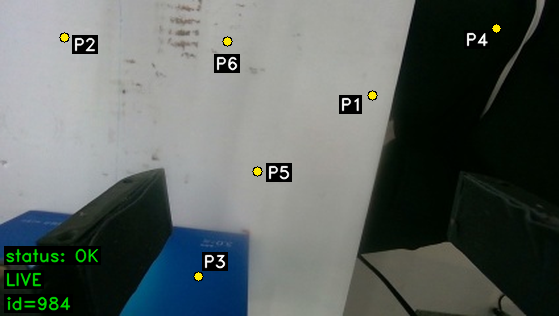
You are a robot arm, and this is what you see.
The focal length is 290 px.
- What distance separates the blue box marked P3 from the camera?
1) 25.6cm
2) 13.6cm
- 1) 25.6cm
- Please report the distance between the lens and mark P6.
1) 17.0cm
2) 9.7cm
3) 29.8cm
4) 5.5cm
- 3) 29.8cm
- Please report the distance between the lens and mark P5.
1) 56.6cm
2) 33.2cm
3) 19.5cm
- 2) 33.2cm
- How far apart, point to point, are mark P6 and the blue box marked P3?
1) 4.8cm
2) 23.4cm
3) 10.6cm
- 2) 23.4cm
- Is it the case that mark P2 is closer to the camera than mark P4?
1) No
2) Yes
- 2) Yes
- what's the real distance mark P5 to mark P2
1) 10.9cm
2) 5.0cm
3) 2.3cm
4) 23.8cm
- 4) 23.8cm
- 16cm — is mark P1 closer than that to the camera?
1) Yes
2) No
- 2) No
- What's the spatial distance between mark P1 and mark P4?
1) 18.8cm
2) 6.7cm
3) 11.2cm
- 1) 18.8cm
